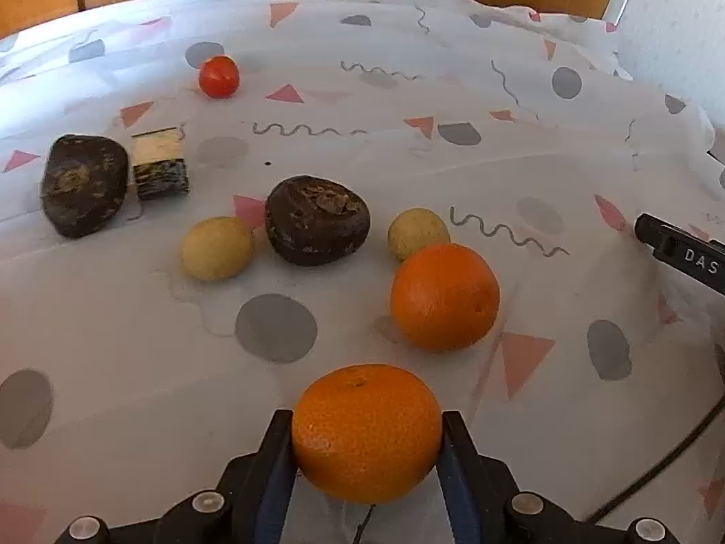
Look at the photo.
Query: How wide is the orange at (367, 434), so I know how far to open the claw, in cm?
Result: Approx. 3.8 centimetres
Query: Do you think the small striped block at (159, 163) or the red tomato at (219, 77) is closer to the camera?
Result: The small striped block
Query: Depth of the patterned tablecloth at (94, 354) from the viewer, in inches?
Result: Approx. 5.2 inches
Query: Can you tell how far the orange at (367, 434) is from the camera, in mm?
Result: Approx. 98 millimetres
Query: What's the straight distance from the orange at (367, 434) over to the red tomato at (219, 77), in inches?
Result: Approx. 9.6 inches
